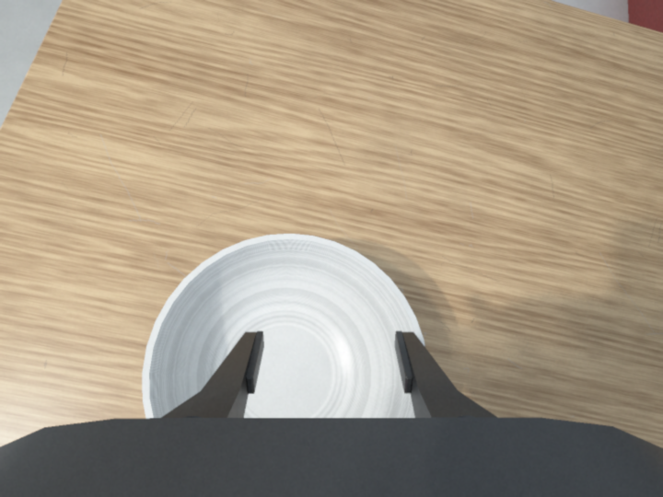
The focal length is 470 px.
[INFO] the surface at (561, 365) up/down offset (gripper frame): 13 cm down
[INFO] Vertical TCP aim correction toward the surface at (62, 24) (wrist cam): up
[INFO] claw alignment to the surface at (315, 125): 1 cm left, then 1 cm up
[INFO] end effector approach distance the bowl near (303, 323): 14 cm
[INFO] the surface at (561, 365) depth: 30 cm
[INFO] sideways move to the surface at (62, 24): 18 cm left
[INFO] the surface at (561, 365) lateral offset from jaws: 15 cm right
